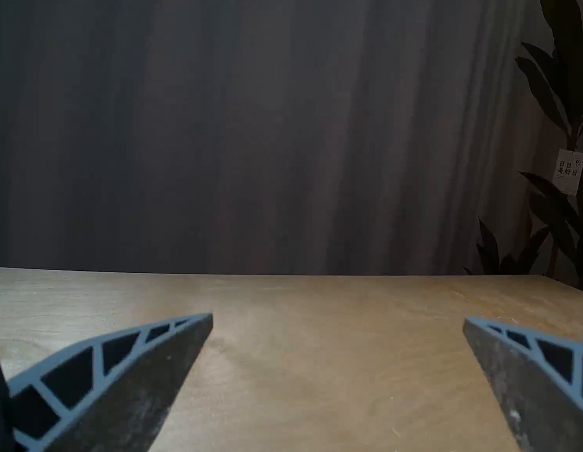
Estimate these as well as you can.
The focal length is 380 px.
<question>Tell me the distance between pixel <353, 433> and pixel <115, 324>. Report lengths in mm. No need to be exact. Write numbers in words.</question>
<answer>Two hundred twenty-six millimetres.</answer>
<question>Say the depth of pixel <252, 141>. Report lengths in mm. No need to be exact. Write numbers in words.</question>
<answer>Nine hundred eighty-two millimetres.</answer>
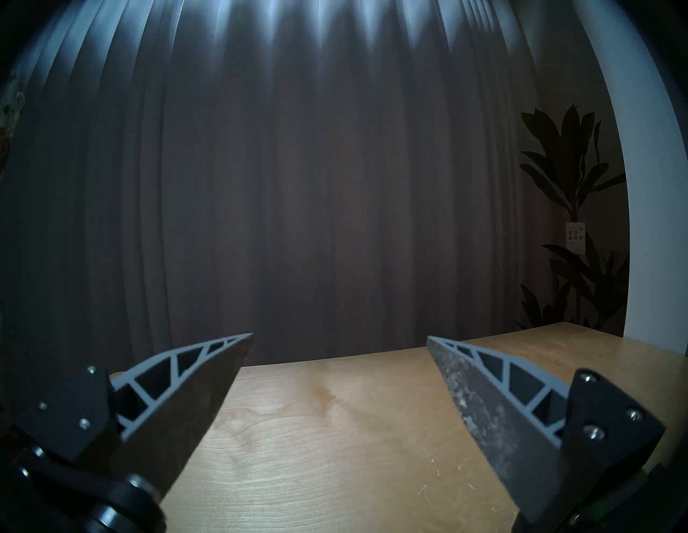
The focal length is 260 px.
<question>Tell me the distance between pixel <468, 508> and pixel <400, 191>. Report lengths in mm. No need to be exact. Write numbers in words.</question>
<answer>One thousand thirty-five millimetres.</answer>
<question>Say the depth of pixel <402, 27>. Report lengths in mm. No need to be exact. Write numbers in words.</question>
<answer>One thousand forty-one millimetres.</answer>
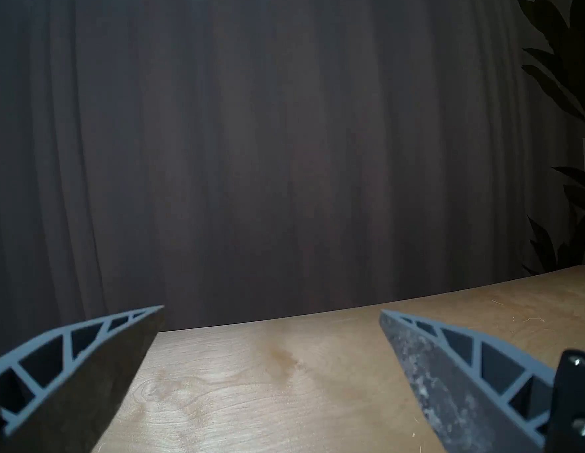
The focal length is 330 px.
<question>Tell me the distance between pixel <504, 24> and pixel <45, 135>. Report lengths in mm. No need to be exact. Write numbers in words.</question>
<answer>One thousand six hundred eighty-three millimetres.</answer>
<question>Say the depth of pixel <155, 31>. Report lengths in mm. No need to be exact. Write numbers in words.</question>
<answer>Nine hundred seventy-two millimetres.</answer>
